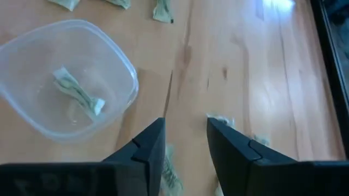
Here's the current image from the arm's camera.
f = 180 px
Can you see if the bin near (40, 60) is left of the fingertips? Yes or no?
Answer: yes
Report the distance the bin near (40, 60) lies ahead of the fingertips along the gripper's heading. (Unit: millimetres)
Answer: 74
